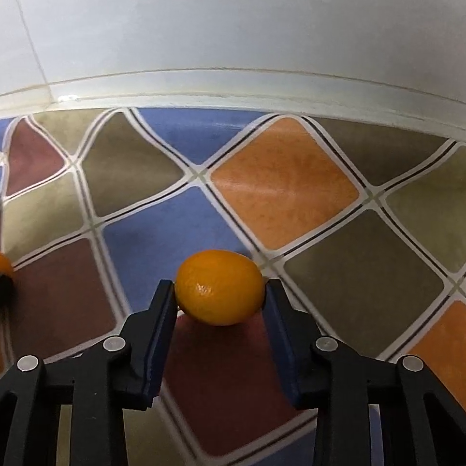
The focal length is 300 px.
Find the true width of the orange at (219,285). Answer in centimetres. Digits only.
3.5

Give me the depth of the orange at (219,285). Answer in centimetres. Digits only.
10.7

